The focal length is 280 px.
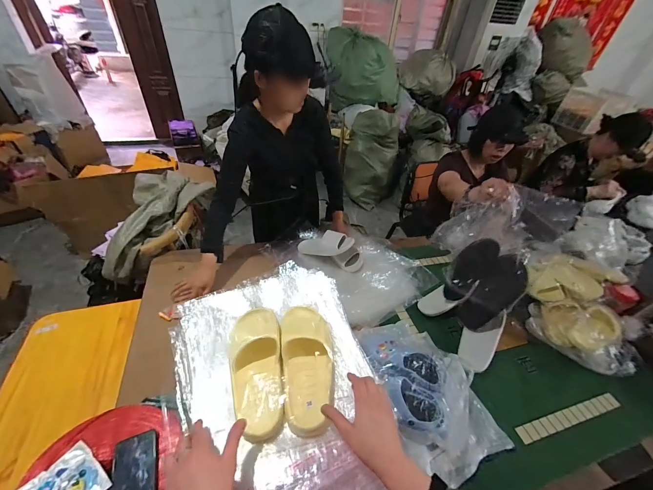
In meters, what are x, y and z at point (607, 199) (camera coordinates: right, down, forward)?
(1.873, -0.301, 1.849)

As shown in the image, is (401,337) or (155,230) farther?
(155,230)

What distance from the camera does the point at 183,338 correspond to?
58.0cm

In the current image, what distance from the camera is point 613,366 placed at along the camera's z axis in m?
0.98

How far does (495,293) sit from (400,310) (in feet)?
1.07

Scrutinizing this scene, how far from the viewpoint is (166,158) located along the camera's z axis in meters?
2.42

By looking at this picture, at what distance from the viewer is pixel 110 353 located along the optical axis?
854 mm

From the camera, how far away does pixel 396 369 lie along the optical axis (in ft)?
2.56

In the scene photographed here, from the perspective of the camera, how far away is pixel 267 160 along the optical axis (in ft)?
3.83

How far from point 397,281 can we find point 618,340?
2.577ft

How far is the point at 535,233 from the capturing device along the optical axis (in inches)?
61.06

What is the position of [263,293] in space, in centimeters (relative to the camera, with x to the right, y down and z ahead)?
(-15.6, 12.0, 68.8)

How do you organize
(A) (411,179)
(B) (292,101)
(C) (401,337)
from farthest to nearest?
(A) (411,179) → (C) (401,337) → (B) (292,101)

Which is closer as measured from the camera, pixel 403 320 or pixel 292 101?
pixel 292 101

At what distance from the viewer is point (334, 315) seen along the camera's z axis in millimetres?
664

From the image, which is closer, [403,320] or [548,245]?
[403,320]

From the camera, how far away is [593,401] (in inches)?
35.68

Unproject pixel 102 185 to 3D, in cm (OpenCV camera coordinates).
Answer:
(-156.9, -41.8, 193.9)

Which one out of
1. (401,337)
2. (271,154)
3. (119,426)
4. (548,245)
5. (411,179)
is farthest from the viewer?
(411,179)

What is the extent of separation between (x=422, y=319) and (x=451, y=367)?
264mm

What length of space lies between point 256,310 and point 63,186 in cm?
203.2

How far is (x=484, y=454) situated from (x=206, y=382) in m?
0.73

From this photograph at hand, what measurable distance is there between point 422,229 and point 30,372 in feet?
6.48
